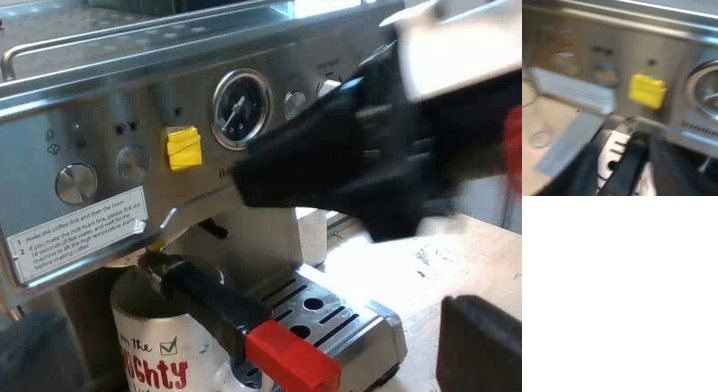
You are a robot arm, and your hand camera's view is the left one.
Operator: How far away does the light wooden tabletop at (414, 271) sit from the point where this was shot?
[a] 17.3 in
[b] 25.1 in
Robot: b
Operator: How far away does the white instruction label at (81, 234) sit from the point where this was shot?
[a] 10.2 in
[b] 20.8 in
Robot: a
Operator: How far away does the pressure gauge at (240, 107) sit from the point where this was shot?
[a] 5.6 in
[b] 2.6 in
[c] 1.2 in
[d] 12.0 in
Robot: d
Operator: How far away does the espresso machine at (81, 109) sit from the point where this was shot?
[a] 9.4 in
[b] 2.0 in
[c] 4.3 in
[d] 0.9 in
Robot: a
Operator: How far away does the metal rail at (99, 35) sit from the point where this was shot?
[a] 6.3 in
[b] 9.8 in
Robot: b
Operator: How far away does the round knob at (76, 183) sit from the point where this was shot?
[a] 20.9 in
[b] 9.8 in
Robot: b
